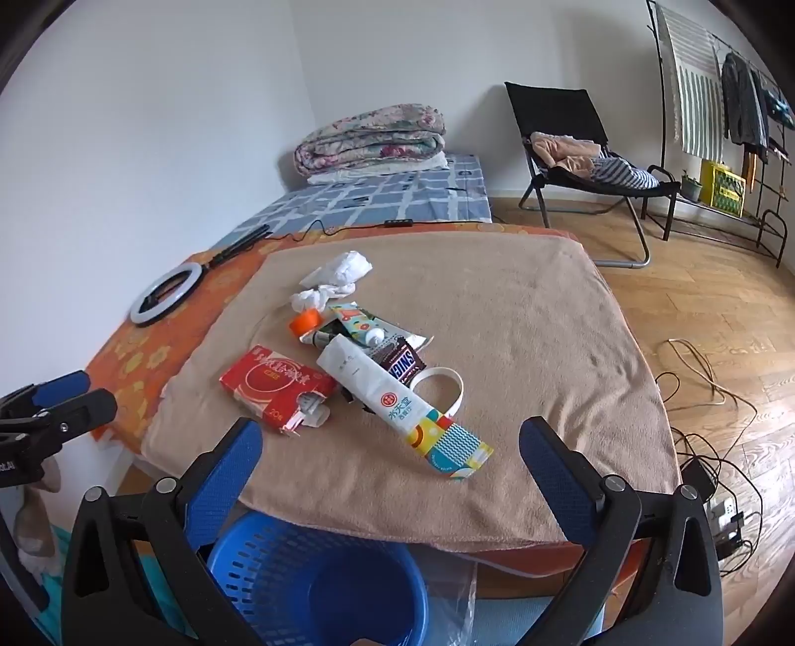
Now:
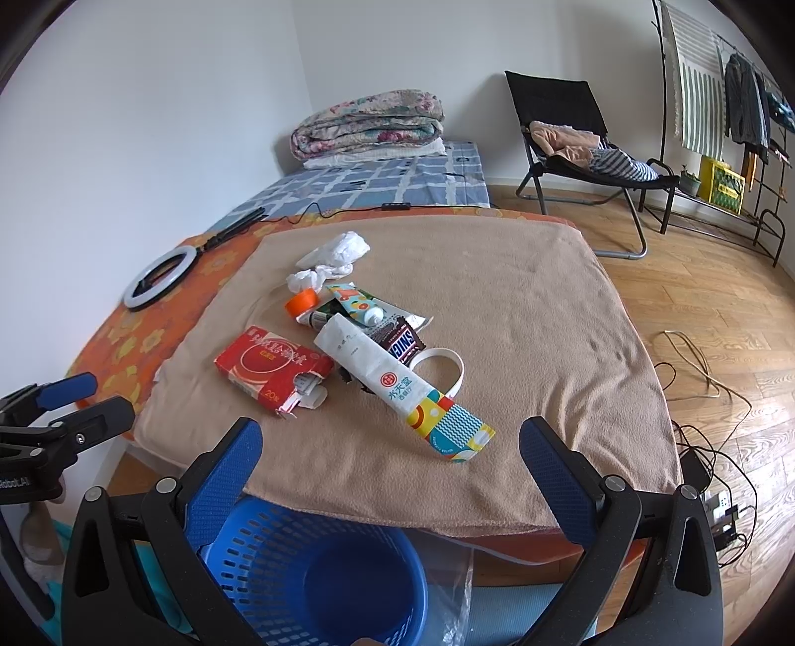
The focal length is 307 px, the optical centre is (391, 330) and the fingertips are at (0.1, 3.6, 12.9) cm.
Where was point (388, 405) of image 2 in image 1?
[389, 425]
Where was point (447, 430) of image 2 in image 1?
[446, 448]
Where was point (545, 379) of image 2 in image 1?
[544, 396]
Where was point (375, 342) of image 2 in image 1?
[376, 363]
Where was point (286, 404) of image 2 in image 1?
[290, 423]
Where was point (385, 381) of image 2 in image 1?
[385, 401]
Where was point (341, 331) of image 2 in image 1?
[343, 352]
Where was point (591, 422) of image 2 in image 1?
[590, 437]
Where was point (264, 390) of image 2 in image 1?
[268, 409]
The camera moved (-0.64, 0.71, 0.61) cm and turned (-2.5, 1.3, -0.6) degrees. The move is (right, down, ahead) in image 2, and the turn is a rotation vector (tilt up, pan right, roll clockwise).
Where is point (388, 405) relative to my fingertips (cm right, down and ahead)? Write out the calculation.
Same point in image 1: (389, 425)
Lens distortion: small
Corrected for the turn = (389, 425) rotated by (2.5, -1.3, 0.6) degrees = (381, 410)
Shift in x = 381 - 388 = -7 px, too small to triangulate
Depth ~ 25.7 cm
Right of the camera = (x - centre x) * depth / focal length = (388 - 391) * 25.7 / 307 = -0.3 cm
Down from the camera = (y - centre y) * depth / focal length = (405 - 330) * 25.7 / 307 = 6.3 cm
Offset = (right, down, depth) - fingertips = (-0.3, 6.3, 25.7) - (0.1, 3.6, 12.9) = (-0.4, 2.7, 12.8) cm
Between the fingers? no
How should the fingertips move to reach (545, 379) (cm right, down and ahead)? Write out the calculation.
Same point in image 1: (544, 396)
Lens distortion: too large to triangulate
Depth ~ 28.5 cm
Right of the camera ~ 15.9 cm
Down from the camera ~ 5.1 cm
Offset = (right, down, depth) - fingertips = (15.9, 5.1, 28.5) - (0.1, 3.6, 12.9) = (15.8, 1.5, 15.6) cm
Between the fingers? no
